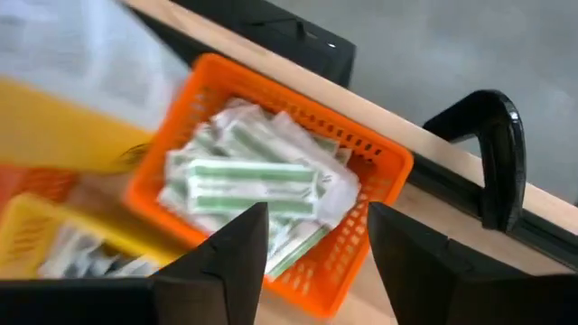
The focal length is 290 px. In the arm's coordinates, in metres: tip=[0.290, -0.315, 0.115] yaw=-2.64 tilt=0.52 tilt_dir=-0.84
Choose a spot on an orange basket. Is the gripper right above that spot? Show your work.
Orange basket: pixel (313, 284)
Spot straight below the gripper: (325, 210)
Error right in the image ≈ -0.008 m
Error up in the image ≈ -0.048 m
Image right, in the arm's axes = (cos(yaw), sin(yaw)) = (cos(-2.64), sin(-2.64)) = (-0.877, -0.481)
Image up, in the arm's axes = (-sin(yaw), cos(yaw)) = (0.481, -0.877)
Move = error right · image right + error up · image up = -0.008 · (-0.877, -0.481) + (-0.048) · (0.481, -0.877) = (-0.016, 0.046) m
Goal = tip + move = (0.290, -0.315) + (-0.016, 0.046) = (0.274, -0.269) m
Length of the move = √((-0.016)² + 0.046²) = 0.049 m
Lined up (within 0.02 m)? 0.049 ≥ 0.02, so no
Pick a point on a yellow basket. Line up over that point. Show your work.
Yellow basket: pixel (34, 217)
Spot straight below the gripper: (325, 210)
Error right in the image ≈ -0.207 m
Error up in the image ≈ -0.007 m
Image right, in the arm's axes = (cos(yaw), sin(yaw)) = (cos(-2.64), sin(-2.64)) = (-0.877, -0.481)
Image up, in the arm's axes = (-sin(yaw), cos(yaw)) = (0.481, -0.877)
Move = error right · image right + error up · image up = -0.207 · (-0.877, -0.481) + (-0.007) · (0.481, -0.877) = (0.178, 0.106) m
Goal = tip + move = (0.290, -0.315) + (0.178, 0.106) = (0.468, -0.209) m
Length of the move = √(0.178² + 0.106²) = 0.207 m
Already lined up (within 0.02 m)? 0.207 ≥ 0.02, so no
